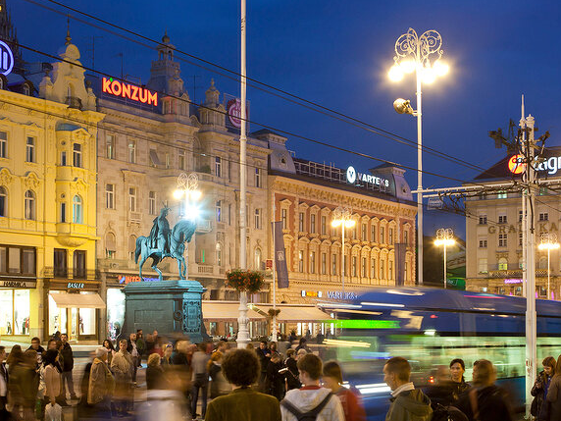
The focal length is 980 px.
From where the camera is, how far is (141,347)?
31401 millimetres

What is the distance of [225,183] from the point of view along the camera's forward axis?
225 feet

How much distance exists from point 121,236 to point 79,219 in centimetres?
362

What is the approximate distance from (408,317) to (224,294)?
48.9 meters

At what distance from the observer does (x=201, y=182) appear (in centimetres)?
6579

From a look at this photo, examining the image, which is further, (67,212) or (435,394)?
(67,212)

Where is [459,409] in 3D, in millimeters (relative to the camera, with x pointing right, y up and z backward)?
(1713, -1905, -9309)

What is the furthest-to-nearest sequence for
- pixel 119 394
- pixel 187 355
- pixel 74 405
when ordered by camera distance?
pixel 74 405 → pixel 187 355 → pixel 119 394

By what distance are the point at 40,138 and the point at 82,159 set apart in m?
2.88

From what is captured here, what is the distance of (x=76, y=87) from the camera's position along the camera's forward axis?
59.3 m

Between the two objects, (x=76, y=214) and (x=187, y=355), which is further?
(x=76, y=214)

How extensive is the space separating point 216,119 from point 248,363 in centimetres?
6326

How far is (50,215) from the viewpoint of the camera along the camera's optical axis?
56.9 m

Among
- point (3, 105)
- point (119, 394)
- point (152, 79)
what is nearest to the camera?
point (119, 394)

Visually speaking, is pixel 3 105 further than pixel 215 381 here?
Yes

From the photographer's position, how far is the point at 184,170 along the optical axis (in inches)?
2570

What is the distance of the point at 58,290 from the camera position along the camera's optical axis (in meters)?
55.9

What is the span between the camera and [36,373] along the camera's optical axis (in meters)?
15.8

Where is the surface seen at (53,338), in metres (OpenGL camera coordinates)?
(-5.46, -3.07, -23.68)

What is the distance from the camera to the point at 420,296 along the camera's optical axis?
66.9 feet

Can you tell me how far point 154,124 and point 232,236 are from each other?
10328mm

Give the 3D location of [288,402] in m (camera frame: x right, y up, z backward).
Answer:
(0.07, -1.50, -7.64)

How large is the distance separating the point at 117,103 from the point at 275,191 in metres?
16.3
